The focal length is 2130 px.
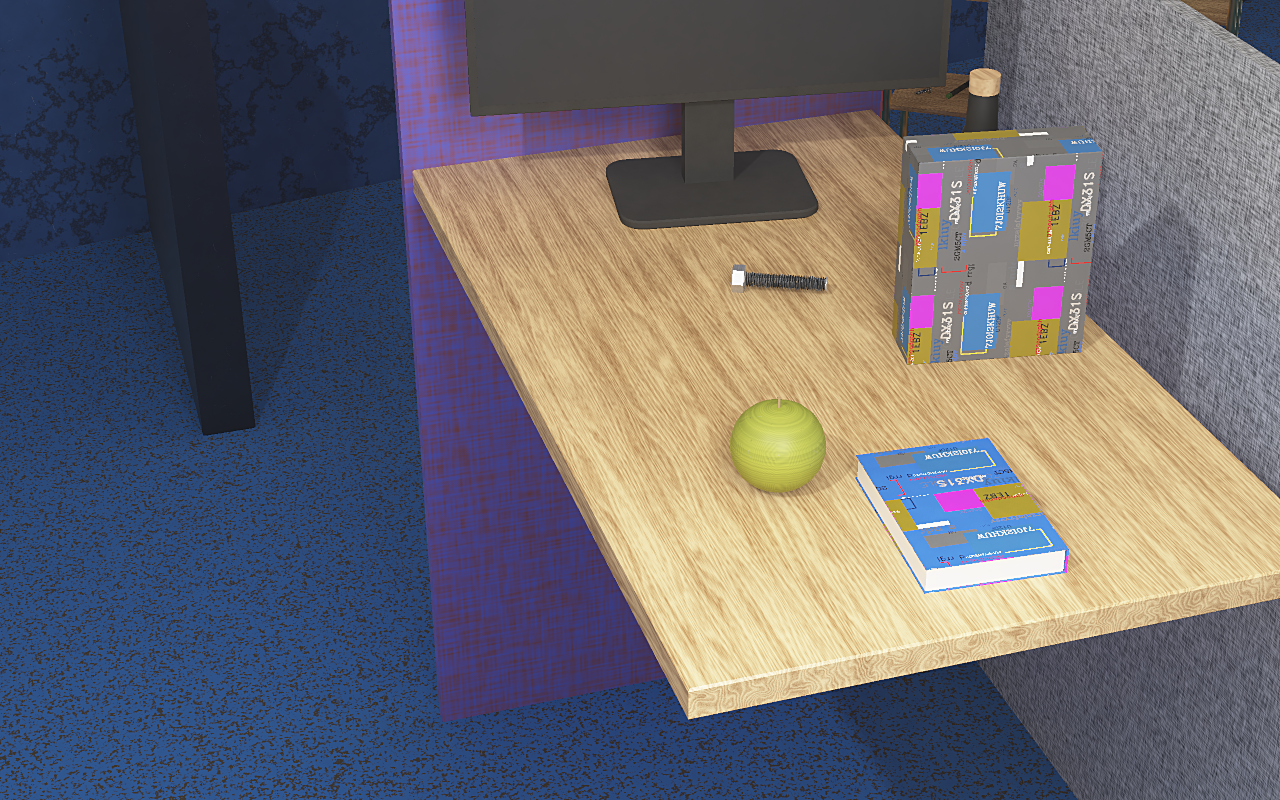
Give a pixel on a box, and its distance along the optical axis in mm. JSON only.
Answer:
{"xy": [994, 243], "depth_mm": 1989}

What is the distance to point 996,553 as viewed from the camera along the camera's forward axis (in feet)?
5.67

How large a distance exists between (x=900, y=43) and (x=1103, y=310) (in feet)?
1.28

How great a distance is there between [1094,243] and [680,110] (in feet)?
1.66

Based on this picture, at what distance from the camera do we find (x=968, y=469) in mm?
1837

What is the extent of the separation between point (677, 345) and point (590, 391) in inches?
4.77

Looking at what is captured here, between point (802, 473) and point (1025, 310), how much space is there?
34.5 cm

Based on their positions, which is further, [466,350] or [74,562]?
[74,562]

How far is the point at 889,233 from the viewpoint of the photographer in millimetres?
2293

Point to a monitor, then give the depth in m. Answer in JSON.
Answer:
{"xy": [702, 77], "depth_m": 2.313}

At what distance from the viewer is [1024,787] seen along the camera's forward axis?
2.73 meters

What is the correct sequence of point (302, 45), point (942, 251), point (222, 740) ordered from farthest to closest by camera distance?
point (302, 45) → point (222, 740) → point (942, 251)

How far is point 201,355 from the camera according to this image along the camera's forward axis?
341.8 cm

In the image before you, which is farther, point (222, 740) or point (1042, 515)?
point (222, 740)

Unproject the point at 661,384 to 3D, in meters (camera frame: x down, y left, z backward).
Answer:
(-0.015, -0.020, -2.017)

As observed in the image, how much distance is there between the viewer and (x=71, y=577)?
3.15 m

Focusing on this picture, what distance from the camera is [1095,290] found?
8.005 feet

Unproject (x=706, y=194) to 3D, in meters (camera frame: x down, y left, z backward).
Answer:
(-0.227, -0.074, -2.360)

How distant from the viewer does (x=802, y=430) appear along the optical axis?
1813 millimetres
